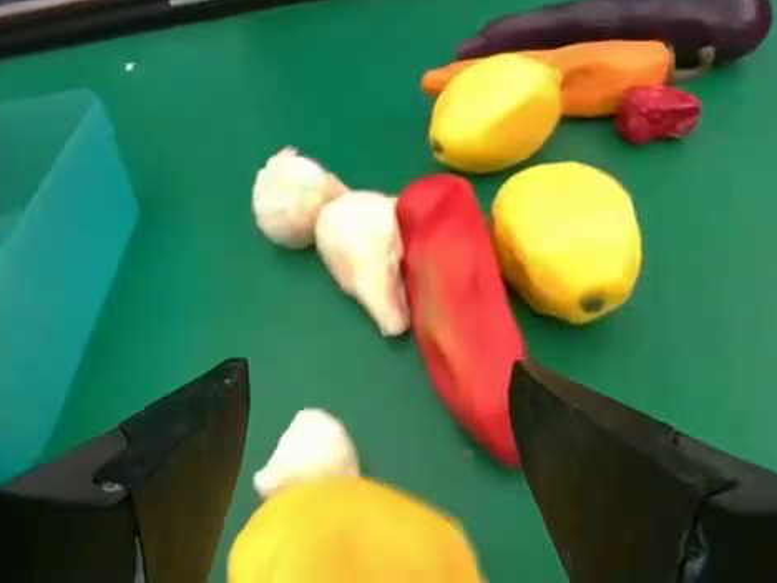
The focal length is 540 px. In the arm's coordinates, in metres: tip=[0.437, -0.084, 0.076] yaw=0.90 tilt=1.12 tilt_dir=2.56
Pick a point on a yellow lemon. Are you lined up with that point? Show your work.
Yellow lemon: at (565, 216)
Where the gripper would land if it went straight down: (407, 484)
Error right in the image ≈ 0.065 m
Error up in the image ≈ 0.087 m
Image right, in the arm's axes = (cos(yaw), sin(yaw)) = (cos(0.90), sin(0.90)) = (0.622, 0.783)
Image up, in the arm's axes = (-sin(yaw), cos(yaw)) = (-0.783, 0.622)
Move = error right · image right + error up · image up = 0.065 · (0.622, 0.783) + 0.087 · (-0.783, 0.622) = (-0.028, 0.105) m
New position = tip + move = (0.437, -0.084) + (-0.028, 0.105) = (0.409, 0.021) m
Distance to move = √((-0.028)² + 0.105²) = 0.109 m
Lined up (within 0.02 m)? 0.109 ≥ 0.02, so no
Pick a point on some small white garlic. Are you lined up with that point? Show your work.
Small white garlic: at (294, 186)
Where the gripper would land if it went straight down: (407, 484)
Error right in the image ≈ -0.037 m
Error up in the image ≈ 0.135 m
Image right, in the arm's axes = (cos(yaw), sin(yaw)) = (cos(0.90), sin(0.90)) = (0.622, 0.783)
Image up, in the arm's axes = (-sin(yaw), cos(yaw)) = (-0.783, 0.622)
Move = error right · image right + error up · image up = -0.037 · (0.622, 0.783) + 0.135 · (-0.783, 0.622) = (-0.129, 0.055) m
New position = tip + move = (0.437, -0.084) + (-0.129, 0.055) = (0.308, -0.029) m
Distance to move = √((-0.129)² + 0.055²) = 0.140 m
Lined up (within 0.02 m)? 0.140 ≥ 0.02, so no
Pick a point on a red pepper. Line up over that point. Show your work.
Red pepper: at (465, 326)
Where the gripper would land if it went straight down: (407, 484)
Error right in the image ≈ 0.024 m
Error up in the image ≈ 0.053 m
Image right, in the arm's axes = (cos(yaw), sin(yaw)) = (cos(0.90), sin(0.90)) = (0.622, 0.783)
Image up, in the arm's axes = (-sin(yaw), cos(yaw)) = (-0.783, 0.622)
Move = error right · image right + error up · image up = 0.024 · (0.622, 0.783) + 0.053 · (-0.783, 0.622) = (-0.027, 0.052) m
New position = tip + move = (0.437, -0.084) + (-0.027, 0.052) = (0.410, -0.032) m
Distance to move = √((-0.027)² + 0.052²) = 0.059 m
Lined up before the move (within 0.02 m)? 0.059 ≥ 0.02, so no
